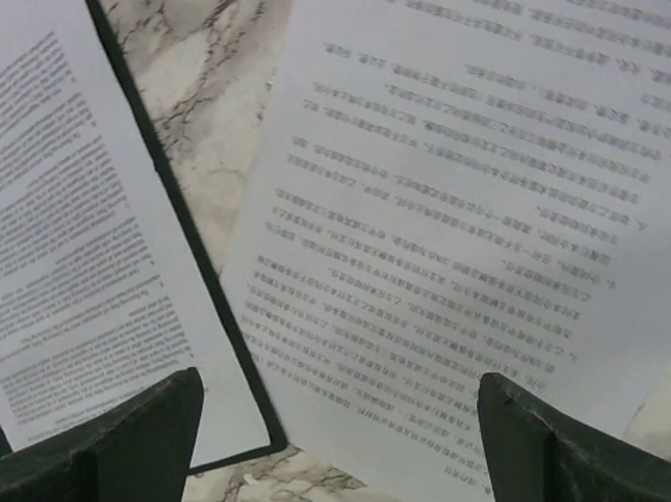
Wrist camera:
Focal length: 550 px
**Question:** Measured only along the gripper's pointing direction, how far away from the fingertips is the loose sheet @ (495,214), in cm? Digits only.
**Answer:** 11

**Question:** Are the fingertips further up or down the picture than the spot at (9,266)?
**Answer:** down

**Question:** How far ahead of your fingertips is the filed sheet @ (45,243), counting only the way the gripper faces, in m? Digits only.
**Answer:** 0.17

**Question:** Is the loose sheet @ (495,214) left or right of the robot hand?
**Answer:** right

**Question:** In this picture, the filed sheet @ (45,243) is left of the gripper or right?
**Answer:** left

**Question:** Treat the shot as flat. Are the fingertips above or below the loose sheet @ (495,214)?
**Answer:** below

